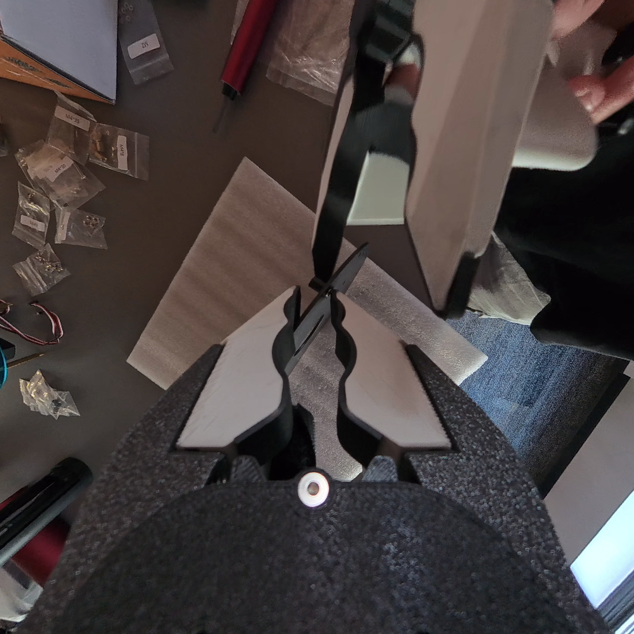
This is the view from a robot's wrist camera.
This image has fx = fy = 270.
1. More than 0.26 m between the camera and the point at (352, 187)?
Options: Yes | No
No
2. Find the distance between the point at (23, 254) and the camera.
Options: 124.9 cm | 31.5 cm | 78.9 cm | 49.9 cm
31.5 cm
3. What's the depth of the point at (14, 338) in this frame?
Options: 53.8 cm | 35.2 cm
35.2 cm
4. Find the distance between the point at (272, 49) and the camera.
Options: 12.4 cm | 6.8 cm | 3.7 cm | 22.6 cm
22.6 cm
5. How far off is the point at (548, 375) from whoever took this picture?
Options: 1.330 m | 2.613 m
1.330 m
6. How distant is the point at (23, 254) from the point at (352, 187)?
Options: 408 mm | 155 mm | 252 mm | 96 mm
408 mm
